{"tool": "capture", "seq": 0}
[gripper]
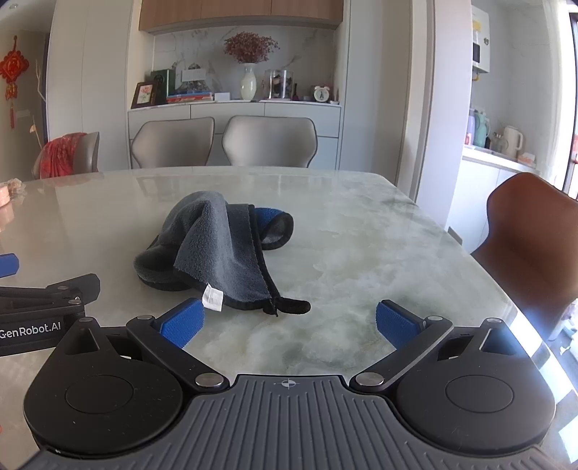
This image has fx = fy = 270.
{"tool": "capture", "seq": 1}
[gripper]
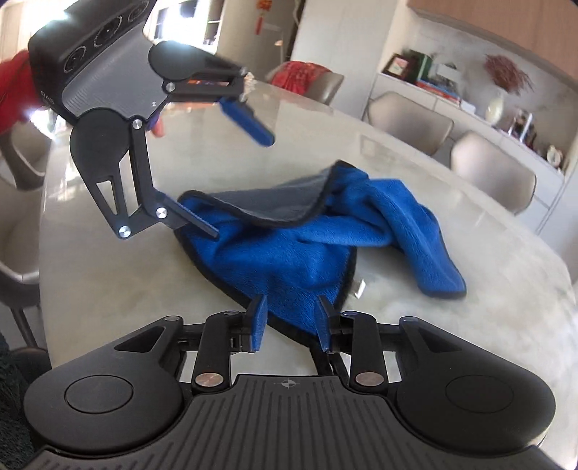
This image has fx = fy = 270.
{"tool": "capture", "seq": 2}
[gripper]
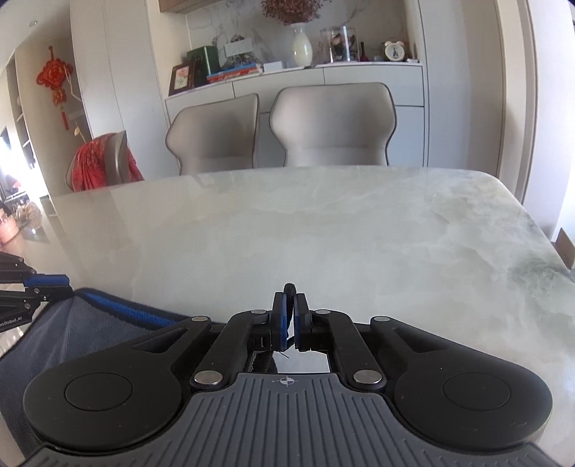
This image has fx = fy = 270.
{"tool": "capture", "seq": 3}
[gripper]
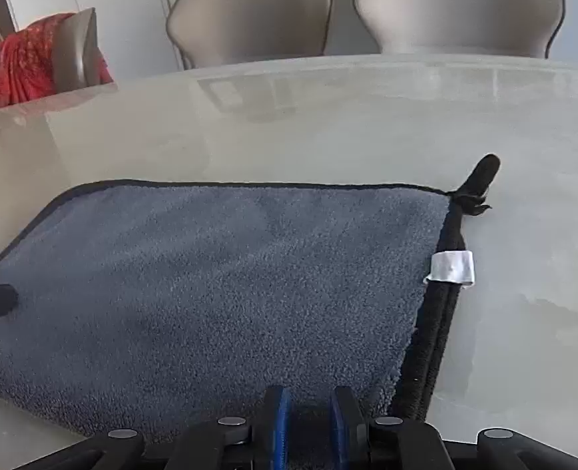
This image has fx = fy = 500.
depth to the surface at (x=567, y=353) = 0.17 m.
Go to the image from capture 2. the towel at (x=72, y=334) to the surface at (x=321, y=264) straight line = 0.25 m.
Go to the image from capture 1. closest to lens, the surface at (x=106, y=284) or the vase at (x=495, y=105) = The surface at (x=106, y=284).
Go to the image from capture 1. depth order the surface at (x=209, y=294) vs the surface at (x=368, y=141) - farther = The surface at (x=368, y=141).
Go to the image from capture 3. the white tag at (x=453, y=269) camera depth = 0.20 m.
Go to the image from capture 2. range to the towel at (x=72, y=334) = 0.18 m.
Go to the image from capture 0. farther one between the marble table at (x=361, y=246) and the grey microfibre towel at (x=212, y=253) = The marble table.
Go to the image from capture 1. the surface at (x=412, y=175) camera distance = 0.51 m.
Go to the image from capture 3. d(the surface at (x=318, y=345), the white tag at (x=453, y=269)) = 0.07 m.
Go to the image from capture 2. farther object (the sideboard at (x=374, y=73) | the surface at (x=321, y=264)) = The sideboard at (x=374, y=73).
